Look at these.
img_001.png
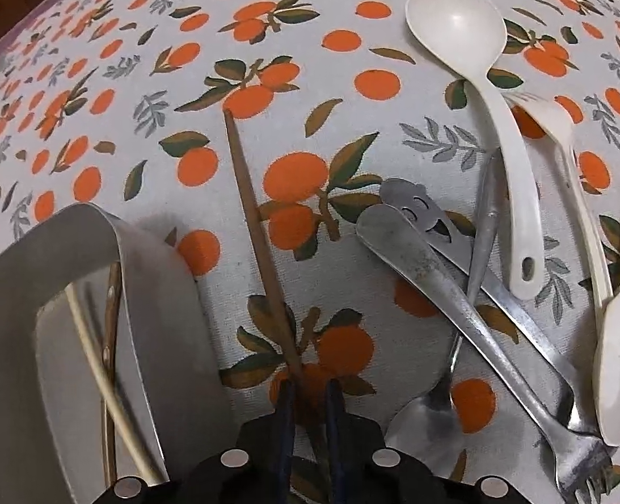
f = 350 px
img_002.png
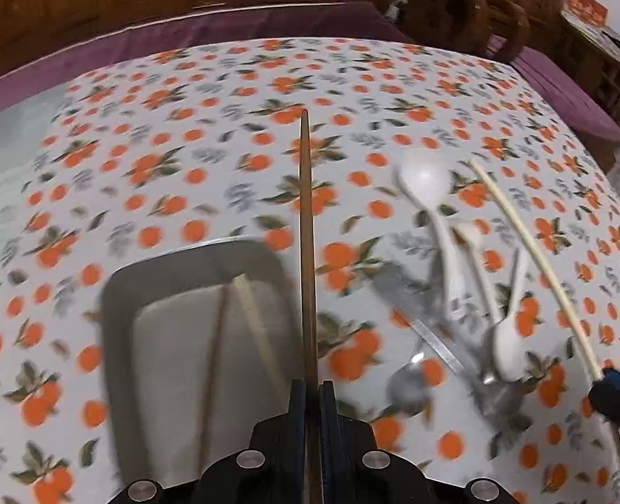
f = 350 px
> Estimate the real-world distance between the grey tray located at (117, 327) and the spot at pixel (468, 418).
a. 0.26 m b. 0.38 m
a. 0.26 m
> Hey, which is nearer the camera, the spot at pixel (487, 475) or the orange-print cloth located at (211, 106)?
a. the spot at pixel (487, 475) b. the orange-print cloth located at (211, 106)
a. the spot at pixel (487, 475)
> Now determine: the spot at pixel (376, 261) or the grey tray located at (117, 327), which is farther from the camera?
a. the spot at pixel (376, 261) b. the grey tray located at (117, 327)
a. the spot at pixel (376, 261)
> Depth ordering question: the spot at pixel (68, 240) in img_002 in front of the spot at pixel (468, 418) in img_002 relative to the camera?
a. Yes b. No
b. No
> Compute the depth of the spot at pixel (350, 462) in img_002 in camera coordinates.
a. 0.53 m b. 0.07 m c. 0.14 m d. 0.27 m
b. 0.07 m
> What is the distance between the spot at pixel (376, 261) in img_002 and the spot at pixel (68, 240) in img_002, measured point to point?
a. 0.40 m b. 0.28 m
b. 0.28 m
